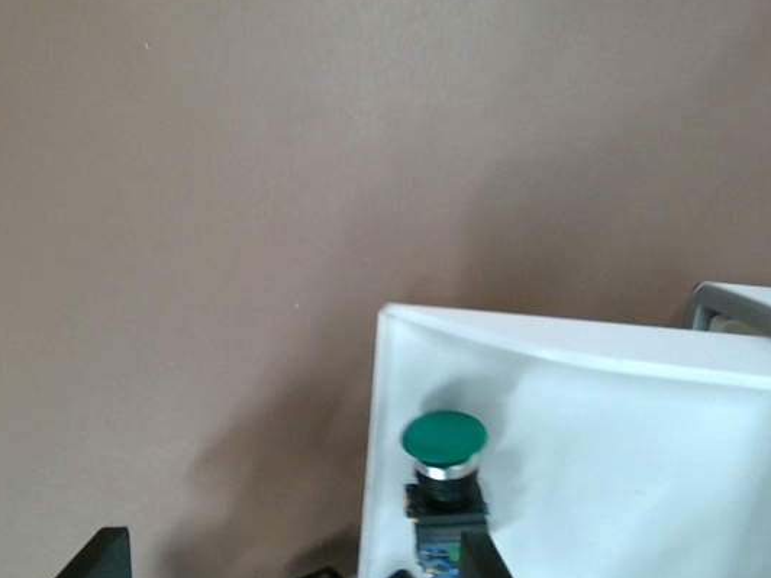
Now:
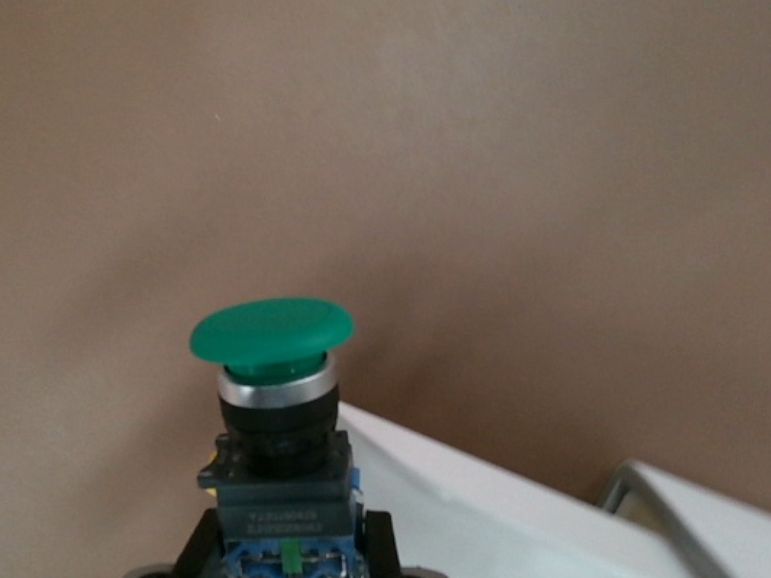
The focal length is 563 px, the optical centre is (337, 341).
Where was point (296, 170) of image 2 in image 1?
[248, 79]
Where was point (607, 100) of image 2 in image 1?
out of view
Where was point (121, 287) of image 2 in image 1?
[112, 262]
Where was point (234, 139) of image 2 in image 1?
[175, 68]
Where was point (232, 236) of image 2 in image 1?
[205, 173]
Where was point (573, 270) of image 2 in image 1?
[578, 93]
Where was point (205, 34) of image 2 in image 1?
out of view
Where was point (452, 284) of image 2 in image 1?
[449, 152]
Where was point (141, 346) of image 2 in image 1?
[150, 318]
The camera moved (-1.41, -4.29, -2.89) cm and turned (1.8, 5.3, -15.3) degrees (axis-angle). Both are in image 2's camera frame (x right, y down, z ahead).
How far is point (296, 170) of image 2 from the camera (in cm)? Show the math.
In image 1: (248, 79)
Lens distortion: small
Without the rotation = (248, 79) rotated by (-1.8, -5.3, 15.3) degrees = (267, 76)
Parallax in y = 76 − 170 = -94 px
Pixels from centre = 76 − 341 = -265 px
Depth = (focal length × move down − pixels from centre × move ahead) ÷ parallax = (563 × (-4.29) − (-265) × (-2.89)) ÷ (-94) = (-2415.27 − 765.85) ÷ (-94) = -3181.12 ÷ (-94) = 33.8 cm
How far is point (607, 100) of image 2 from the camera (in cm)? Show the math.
In image 1: out of view, so can't triangulate
Estimated depth ≈ 30.7 cm
